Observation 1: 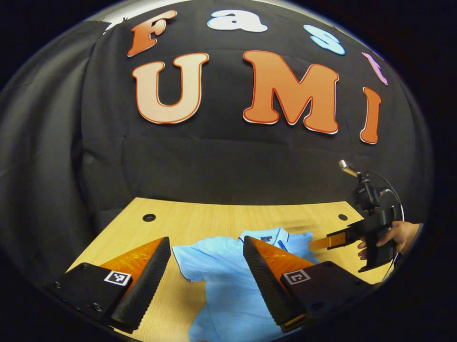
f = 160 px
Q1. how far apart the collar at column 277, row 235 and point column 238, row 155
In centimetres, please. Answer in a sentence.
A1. My estimate is 33.4 centimeters.

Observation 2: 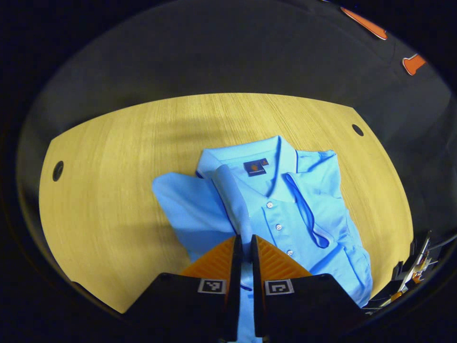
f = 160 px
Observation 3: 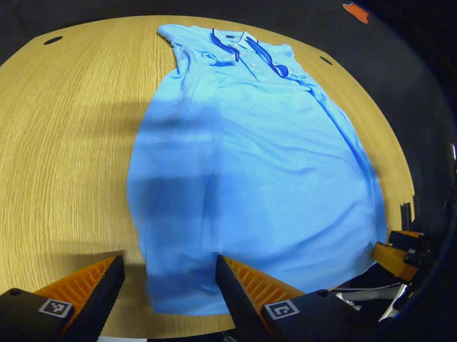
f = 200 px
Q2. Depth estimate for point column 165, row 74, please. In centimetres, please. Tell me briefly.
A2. 21.9 centimeters or so.

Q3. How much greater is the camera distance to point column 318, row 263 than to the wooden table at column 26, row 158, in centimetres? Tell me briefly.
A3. Close to 6.0 centimeters.

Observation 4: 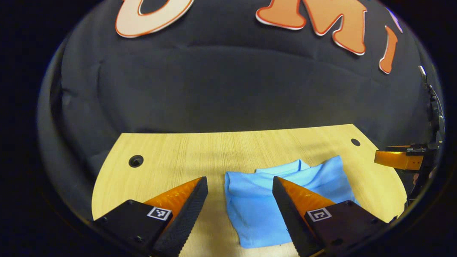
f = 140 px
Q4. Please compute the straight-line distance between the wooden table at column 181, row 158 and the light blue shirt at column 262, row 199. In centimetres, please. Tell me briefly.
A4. 25.5 centimeters

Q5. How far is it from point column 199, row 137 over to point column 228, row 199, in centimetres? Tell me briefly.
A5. approx 26.0 centimeters

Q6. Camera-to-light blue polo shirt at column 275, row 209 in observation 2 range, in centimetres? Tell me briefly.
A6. Approximately 19.8 centimeters.

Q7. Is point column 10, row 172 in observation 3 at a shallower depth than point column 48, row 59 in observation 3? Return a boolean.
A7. True

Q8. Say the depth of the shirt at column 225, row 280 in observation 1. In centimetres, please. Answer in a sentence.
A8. The camera is 27.2 centimeters from the shirt at column 225, row 280 in observation 1.

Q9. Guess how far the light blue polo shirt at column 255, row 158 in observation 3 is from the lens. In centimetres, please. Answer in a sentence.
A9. The light blue polo shirt at column 255, row 158 in observation 3 sits about 19.7 centimeters away.

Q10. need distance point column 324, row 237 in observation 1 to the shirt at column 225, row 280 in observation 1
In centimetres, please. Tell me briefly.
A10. Looks like 37.6 centimeters.

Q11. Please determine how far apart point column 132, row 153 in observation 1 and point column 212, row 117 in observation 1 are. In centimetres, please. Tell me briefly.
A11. approx 36.9 centimeters

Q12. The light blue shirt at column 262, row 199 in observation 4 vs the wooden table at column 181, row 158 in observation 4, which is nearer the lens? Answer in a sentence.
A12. The light blue shirt is the nearer one.

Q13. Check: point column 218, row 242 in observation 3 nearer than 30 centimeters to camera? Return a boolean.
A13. True

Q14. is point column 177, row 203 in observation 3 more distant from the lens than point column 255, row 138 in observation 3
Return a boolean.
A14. False

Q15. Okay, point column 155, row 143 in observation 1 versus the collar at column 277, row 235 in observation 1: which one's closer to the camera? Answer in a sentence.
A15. The collar at column 277, row 235 in observation 1 is closest.

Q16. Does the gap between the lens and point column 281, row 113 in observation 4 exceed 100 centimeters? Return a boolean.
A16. False

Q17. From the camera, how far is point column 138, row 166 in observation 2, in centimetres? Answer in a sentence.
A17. Its depth is about 21.7 centimeters.

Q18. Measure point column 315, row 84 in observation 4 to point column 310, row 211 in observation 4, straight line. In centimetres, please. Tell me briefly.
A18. Close to 37.1 centimeters.

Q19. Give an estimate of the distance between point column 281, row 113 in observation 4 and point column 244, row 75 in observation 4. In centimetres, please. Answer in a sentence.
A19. I'd say 18.6 centimeters.

